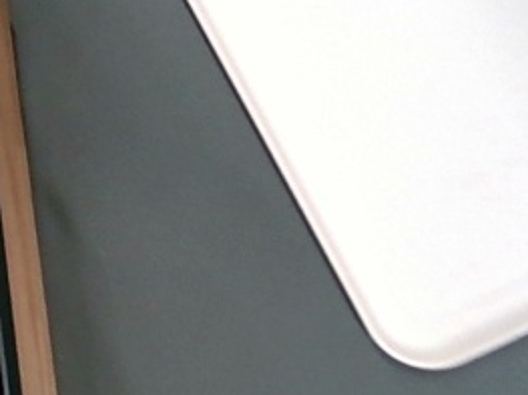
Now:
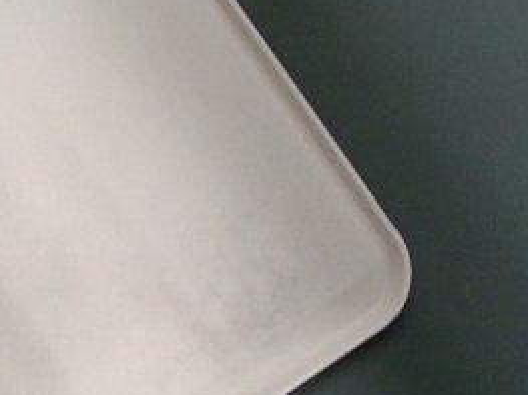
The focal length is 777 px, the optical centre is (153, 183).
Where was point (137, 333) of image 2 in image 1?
out of view
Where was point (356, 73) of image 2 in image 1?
out of view
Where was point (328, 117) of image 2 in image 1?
out of view
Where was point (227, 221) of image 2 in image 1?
out of view
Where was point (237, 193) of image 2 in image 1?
out of view
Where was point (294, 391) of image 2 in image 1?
out of view
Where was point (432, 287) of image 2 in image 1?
out of view
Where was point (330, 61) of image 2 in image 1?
out of view
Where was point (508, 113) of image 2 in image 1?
out of view
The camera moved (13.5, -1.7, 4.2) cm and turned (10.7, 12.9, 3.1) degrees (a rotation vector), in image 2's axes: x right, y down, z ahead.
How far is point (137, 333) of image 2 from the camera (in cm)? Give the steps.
Match in image 1: out of view, so can't triangulate
Estimated depth ~ 39.3 cm
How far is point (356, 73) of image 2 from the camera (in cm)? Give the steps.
Match in image 1: out of view, so can't triangulate
Estimated depth ~ 41.8 cm
